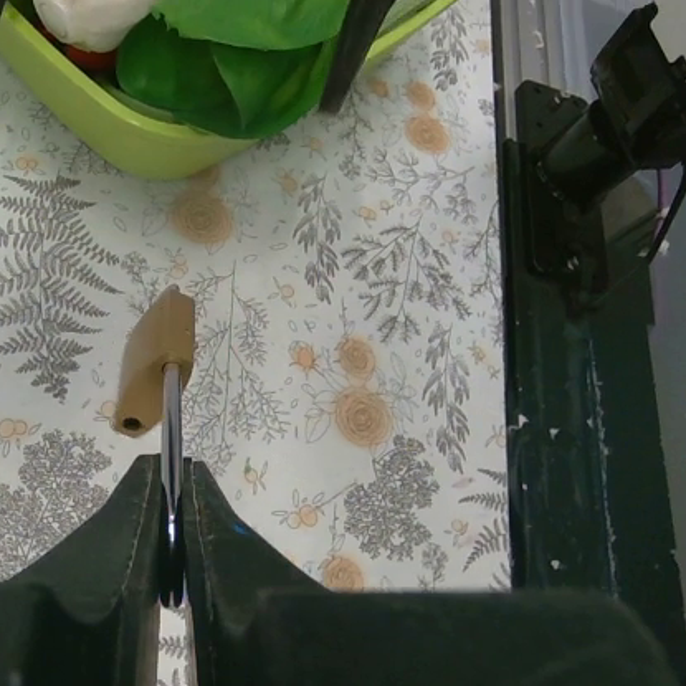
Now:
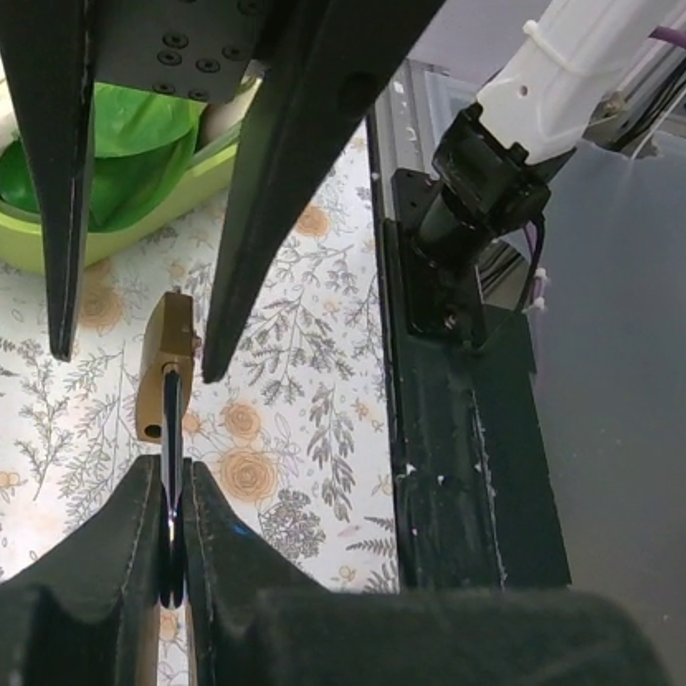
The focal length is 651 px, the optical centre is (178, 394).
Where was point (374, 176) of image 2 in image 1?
[496, 87]
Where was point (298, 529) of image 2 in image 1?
[412, 478]
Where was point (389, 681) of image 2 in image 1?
on the gripper
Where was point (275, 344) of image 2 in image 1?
[391, 275]
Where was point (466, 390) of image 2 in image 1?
[583, 339]
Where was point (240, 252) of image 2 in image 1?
moved
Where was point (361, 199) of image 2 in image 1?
[483, 113]
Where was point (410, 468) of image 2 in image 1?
[523, 420]
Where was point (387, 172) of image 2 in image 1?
[511, 84]
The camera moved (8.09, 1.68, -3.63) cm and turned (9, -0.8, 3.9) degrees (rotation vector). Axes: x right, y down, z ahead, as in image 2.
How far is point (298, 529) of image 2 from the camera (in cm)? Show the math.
Match in image 1: (412, 478)
Lens distortion: small
Corrected for the turn = (412, 478) rotated by (-9, 0.8, -3.9) degrees = (439, 568)
Parallax in x = 439 − 298 = 141 px
Pixels from centre = 439 − 178 = 261 px
Depth = (focal length × move right − pixels from centre × move ahead) ÷ parallax = (651 × 8.09 − 261 × (-3.63)) ÷ 141 = (5266.59 − (-947.43)) ÷ 141 = 6214.02 ÷ 141 = 44.1 cm
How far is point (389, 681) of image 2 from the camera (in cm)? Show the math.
Match in image 1: it moves with the camera, so can't triangulate
Depth ≈ 3.1 cm
